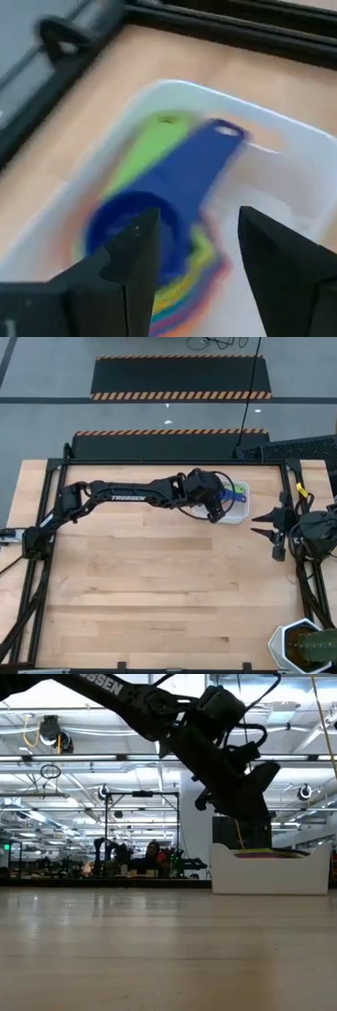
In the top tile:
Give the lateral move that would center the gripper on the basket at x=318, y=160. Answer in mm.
Right by 75 mm.
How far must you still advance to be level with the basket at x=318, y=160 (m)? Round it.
Approx. 0.07 m.
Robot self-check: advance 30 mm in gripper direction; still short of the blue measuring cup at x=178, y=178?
Yes.
